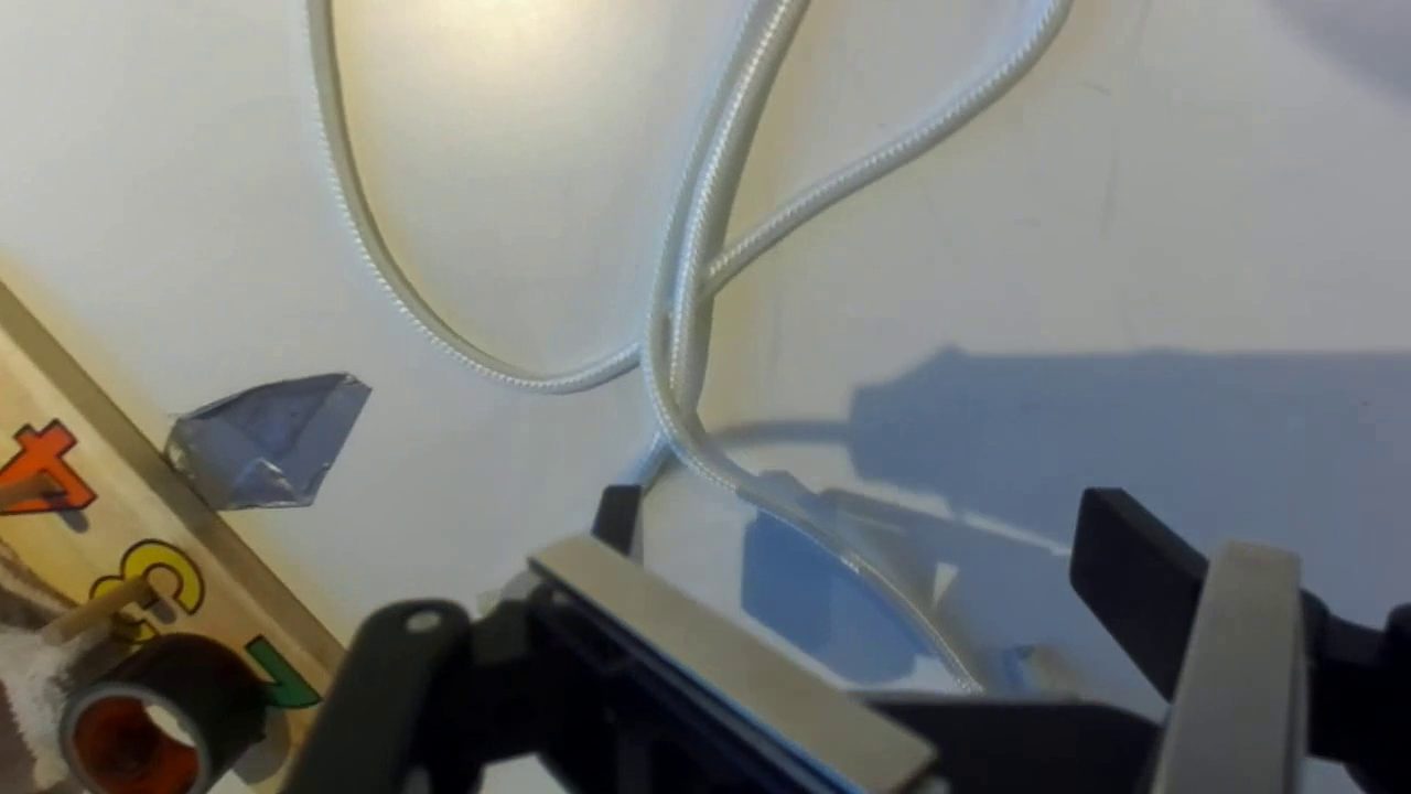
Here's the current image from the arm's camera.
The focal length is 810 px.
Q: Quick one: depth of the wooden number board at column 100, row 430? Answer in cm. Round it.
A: roughly 24 cm
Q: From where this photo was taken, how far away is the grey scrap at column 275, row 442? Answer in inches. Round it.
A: roughly 10 in
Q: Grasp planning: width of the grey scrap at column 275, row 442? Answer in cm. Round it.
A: roughly 4 cm
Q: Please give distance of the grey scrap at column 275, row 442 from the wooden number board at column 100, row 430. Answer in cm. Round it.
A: roughly 5 cm
